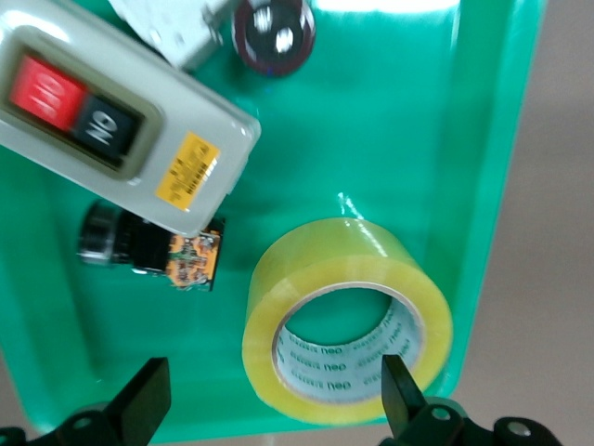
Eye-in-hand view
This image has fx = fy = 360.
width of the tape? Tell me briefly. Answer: Edge to edge, the tape spans 10.6 cm.
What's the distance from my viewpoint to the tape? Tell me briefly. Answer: The estimated depth of the tape from the camera is 23.6 cm.
